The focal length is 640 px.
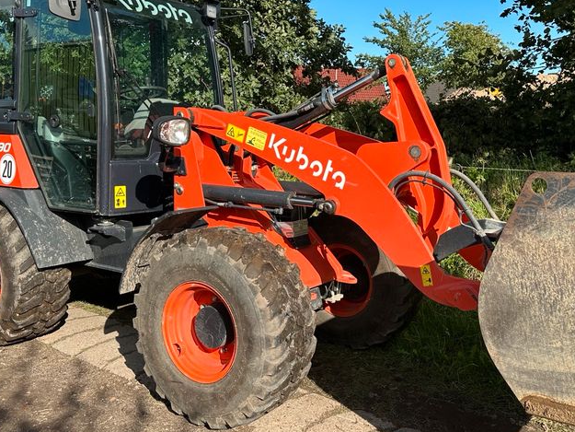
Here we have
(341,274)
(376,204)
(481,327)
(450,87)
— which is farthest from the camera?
(450,87)

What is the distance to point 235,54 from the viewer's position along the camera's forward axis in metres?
9.90

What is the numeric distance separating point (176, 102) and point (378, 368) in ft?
7.41

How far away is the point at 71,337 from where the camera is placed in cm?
470

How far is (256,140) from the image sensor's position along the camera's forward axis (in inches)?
137

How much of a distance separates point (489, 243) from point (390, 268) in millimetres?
1436

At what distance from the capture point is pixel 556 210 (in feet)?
7.48

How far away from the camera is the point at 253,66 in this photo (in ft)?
33.9

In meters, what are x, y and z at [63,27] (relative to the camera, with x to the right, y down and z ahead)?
(-1.47, -1.24, 4.21)

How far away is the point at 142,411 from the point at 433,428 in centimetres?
157

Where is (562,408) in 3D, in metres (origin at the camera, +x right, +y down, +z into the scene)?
(0.97, 0.68, 2.25)

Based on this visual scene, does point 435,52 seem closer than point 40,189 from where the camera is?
No

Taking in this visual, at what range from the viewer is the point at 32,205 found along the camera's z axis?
174 inches

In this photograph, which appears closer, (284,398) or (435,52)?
(284,398)

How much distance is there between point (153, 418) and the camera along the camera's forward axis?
3476 millimetres

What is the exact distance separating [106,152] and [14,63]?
1.21 meters

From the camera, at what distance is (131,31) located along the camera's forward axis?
4182 mm

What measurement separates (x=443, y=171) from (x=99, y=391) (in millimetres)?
2340

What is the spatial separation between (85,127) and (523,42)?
25.9ft

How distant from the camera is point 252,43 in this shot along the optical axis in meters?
4.71

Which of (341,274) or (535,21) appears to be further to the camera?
(535,21)

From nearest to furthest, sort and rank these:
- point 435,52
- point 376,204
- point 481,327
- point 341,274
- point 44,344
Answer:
point 481,327, point 376,204, point 341,274, point 44,344, point 435,52

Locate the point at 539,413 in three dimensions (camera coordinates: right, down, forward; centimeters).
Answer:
(91, 71, 230)
